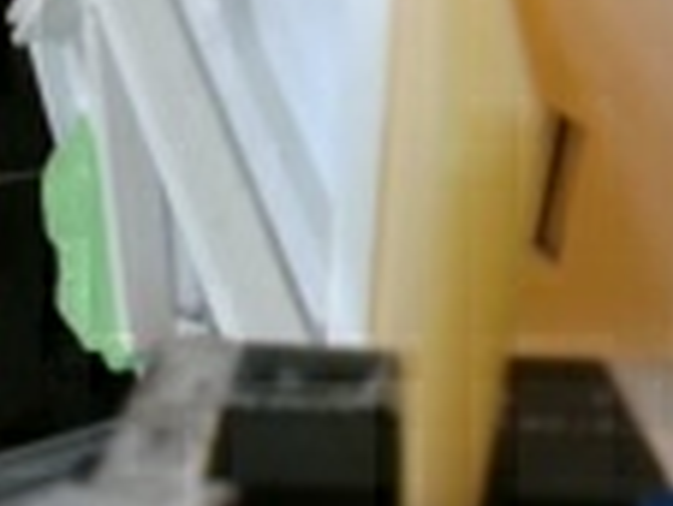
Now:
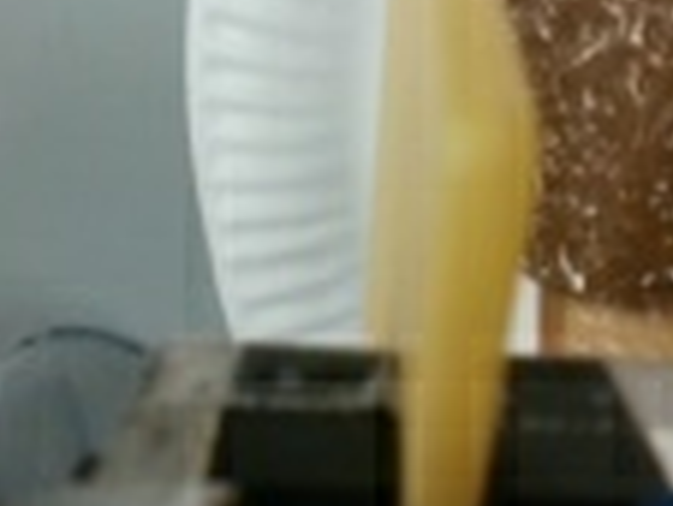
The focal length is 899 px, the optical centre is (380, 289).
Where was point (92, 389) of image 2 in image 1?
out of view
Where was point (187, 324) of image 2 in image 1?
out of view
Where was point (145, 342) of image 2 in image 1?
out of view
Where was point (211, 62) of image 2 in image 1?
out of view
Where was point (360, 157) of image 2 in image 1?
out of view
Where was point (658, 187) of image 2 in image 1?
out of view
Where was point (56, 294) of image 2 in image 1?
out of view
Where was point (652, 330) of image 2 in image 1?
out of view
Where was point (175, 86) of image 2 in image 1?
out of view
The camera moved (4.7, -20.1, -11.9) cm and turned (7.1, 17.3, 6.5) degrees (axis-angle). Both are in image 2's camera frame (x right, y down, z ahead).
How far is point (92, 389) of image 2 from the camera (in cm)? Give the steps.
Same point in image 1: out of view, so can't triangulate
Depth ≈ 28.9 cm
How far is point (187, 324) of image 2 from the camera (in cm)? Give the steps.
Same point in image 1: out of view, so can't triangulate
Depth ≈ 25.5 cm
